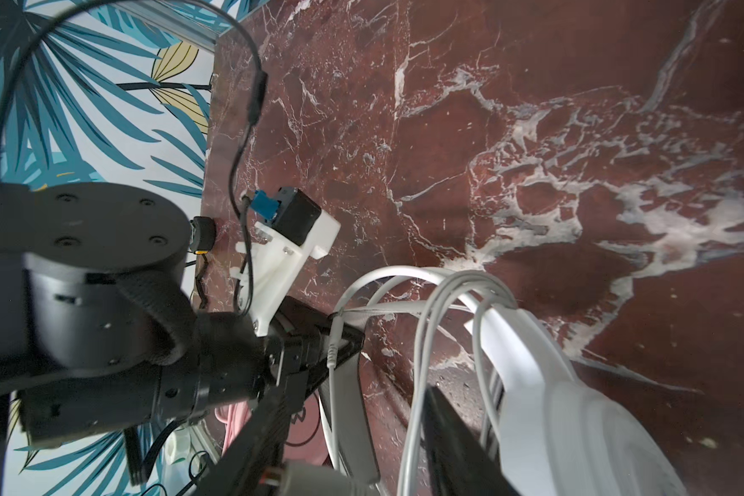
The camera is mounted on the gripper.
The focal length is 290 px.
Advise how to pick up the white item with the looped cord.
Grip its solid body gently, without snagging the cord.
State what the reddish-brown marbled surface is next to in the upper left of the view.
It is next to a white backdrop with a blue and yellow leaf pattern.
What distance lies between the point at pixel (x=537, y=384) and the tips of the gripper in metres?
approximately 0.083 meters
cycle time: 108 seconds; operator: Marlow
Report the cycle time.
108 seconds
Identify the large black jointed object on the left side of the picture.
It is a black robot arm.
